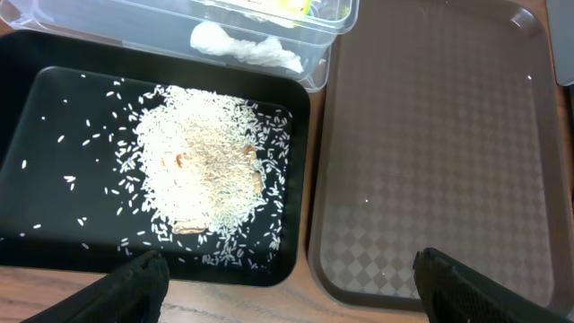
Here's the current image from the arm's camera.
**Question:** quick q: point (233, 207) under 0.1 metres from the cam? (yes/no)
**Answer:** no

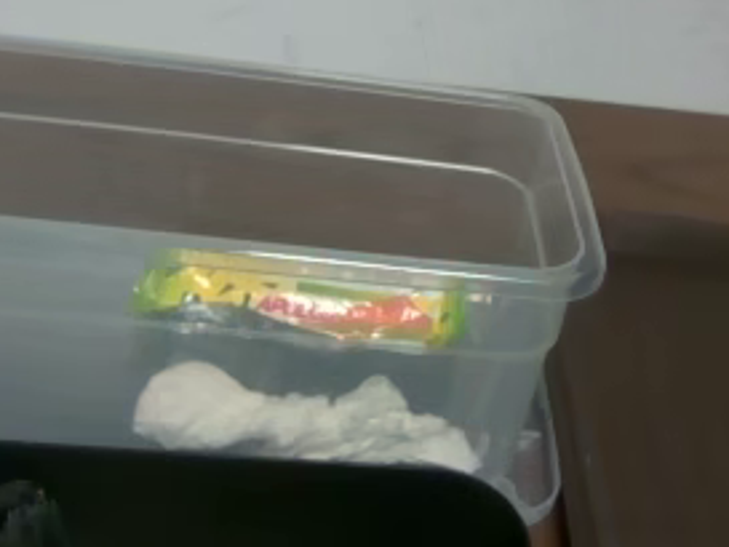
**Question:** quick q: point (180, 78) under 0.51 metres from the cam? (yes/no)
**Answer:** yes

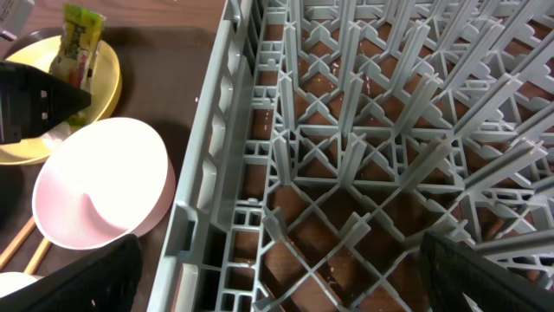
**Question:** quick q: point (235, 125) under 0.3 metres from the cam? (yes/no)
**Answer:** yes

